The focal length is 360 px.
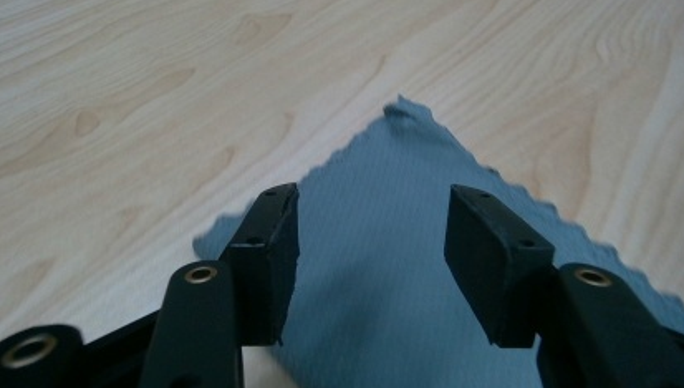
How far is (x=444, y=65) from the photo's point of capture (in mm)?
198

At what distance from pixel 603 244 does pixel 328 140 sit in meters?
0.126

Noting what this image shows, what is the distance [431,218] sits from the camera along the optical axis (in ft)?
0.502

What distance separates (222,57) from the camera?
0.642 feet

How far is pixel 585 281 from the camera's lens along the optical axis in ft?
0.214

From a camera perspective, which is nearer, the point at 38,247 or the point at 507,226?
the point at 507,226

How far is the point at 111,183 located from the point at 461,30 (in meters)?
0.203

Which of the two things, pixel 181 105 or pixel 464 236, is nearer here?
pixel 464 236

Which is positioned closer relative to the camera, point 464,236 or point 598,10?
point 464,236

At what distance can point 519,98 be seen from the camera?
18.8 centimetres

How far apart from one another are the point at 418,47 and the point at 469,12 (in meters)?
0.048

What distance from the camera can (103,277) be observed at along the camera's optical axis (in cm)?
13.7

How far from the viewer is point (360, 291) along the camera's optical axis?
0.451ft

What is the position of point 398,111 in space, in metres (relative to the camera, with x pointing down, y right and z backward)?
(-0.041, 0.028, -0.178)

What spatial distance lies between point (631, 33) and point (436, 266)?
19.8cm

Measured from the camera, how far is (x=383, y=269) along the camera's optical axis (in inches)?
5.59

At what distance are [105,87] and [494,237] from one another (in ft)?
0.653

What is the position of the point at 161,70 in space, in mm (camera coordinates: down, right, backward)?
(-66, -96, -190)

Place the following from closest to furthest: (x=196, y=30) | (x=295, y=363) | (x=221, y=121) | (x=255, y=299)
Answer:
(x=255, y=299)
(x=295, y=363)
(x=221, y=121)
(x=196, y=30)

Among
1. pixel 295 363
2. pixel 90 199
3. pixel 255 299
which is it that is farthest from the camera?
pixel 90 199

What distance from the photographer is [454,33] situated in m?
0.211

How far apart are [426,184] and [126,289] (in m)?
0.129

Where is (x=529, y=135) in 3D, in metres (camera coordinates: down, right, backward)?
(-0.029, 0.092, -0.176)
